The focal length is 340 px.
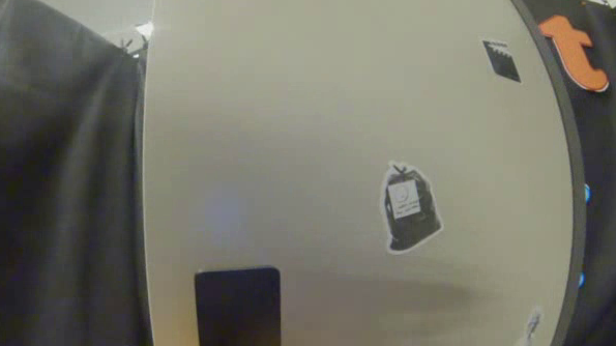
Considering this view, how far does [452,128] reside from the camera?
18.1cm

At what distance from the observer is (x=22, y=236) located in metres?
0.575

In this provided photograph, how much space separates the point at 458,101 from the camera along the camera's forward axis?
185 millimetres

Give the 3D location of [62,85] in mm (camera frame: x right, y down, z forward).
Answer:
(-676, -323, 761)

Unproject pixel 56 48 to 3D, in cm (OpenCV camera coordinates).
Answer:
(-70.1, -46.6, 73.6)

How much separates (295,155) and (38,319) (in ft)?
2.768

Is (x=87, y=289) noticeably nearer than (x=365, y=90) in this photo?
No

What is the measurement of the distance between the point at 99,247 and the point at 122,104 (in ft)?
1.826

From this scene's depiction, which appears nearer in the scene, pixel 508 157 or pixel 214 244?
pixel 214 244

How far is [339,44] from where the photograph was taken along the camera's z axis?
17.9 cm

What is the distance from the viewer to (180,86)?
158mm

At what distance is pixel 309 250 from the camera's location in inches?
6.03

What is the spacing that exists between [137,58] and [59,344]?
45.15 inches

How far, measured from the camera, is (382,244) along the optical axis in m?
0.161

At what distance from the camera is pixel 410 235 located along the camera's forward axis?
165 mm

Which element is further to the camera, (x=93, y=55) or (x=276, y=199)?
(x=93, y=55)

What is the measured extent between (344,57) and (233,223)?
4.59 inches

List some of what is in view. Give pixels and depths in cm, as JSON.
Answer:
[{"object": "white shoe cabinet door", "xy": [342, 103], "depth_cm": 17.1}]
